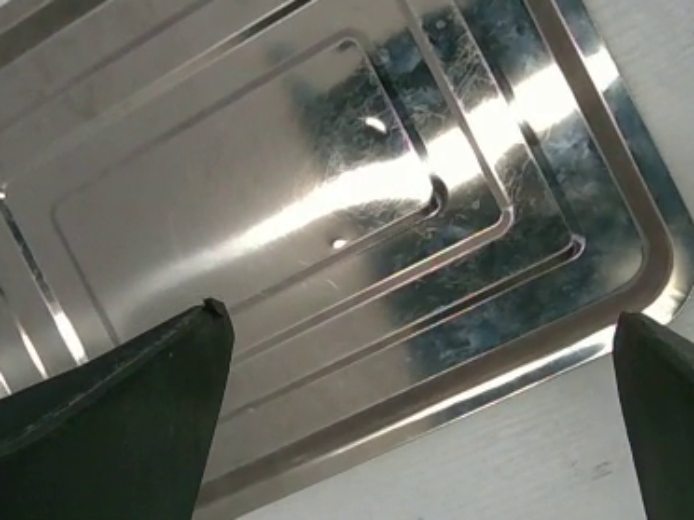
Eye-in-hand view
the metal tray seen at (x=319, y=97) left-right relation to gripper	left
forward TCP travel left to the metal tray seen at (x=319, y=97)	17.0 cm
